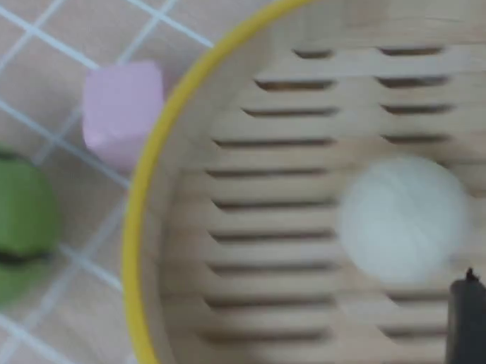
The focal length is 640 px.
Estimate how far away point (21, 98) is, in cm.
31.4
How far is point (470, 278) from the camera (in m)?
0.25
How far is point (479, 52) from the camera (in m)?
0.28
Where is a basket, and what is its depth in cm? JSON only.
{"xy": [150, 190], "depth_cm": 23.5}
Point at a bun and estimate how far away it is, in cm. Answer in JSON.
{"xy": [403, 219], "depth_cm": 22.7}
